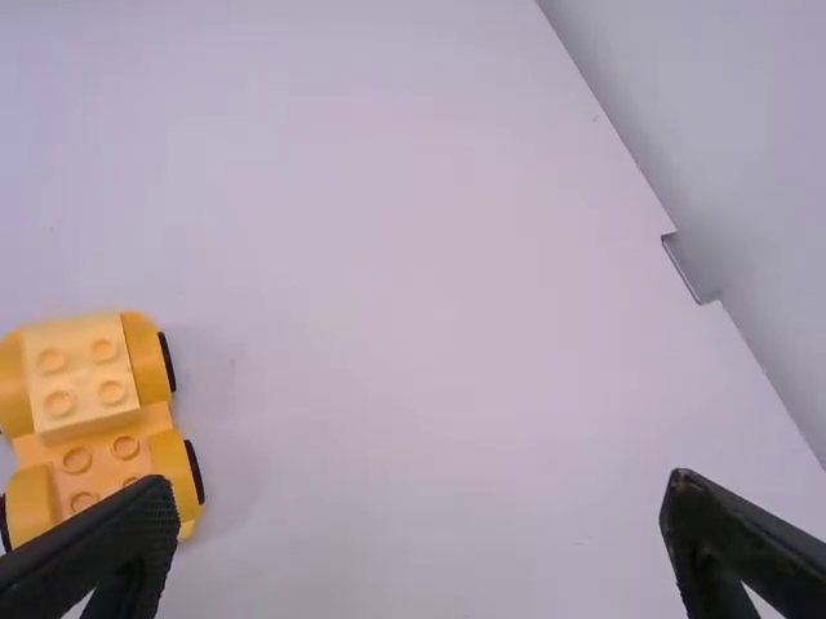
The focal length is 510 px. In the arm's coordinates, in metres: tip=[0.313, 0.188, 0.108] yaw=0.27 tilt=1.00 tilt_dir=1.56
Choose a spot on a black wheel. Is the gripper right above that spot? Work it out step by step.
Black wheel: pixel (190, 450)
Going straight down, the gripper lands at: (283, 547)
Gap right in the picture ≈ -0.044 m
Gap up in the picture ≈ 0.033 m
Picture right, in the arm's axes = (cos(yaw), sin(yaw)) = (cos(0.27), sin(0.27)) = (0.964, 0.267)
Picture up, in the arm's axes = (-sin(yaw), cos(yaw)) = (-0.267, 0.964)
Move = gap right · picture right + gap up · picture up = -0.044 · (0.964, 0.267) + 0.033 · (-0.267, 0.964) = (-0.051, 0.020) m
New position = tip + move = (0.313, 0.188) + (-0.051, 0.020) = (0.262, 0.208) m
Distance to move = √((-0.051)² + 0.020²) = 0.055 m
Lined up (within 0.02 m)? 0.055 ≥ 0.02, so no
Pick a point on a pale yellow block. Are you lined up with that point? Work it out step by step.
Pale yellow block: pixel (75, 360)
Going straight down, the gripper lands at: (283, 547)
Gap right in the picture ≈ -0.087 m
Gap up in the picture ≈ 0.056 m
Picture right, in the arm's axes = (cos(yaw), sin(yaw)) = (cos(0.27), sin(0.27)) = (0.964, 0.267)
Picture up, in the arm's axes = (-sin(yaw), cos(yaw)) = (-0.267, 0.964)
Move = gap right · picture right + gap up · picture up = -0.087 · (0.964, 0.267) + 0.056 · (-0.267, 0.964) = (-0.099, 0.031) m
New position = tip + move = (0.313, 0.188) + (-0.099, 0.031) = (0.214, 0.219) m
Distance to move = √((-0.099)² + 0.031²) = 0.104 m
Lined up (within 0.02 m)? 0.104 ≥ 0.02, so no
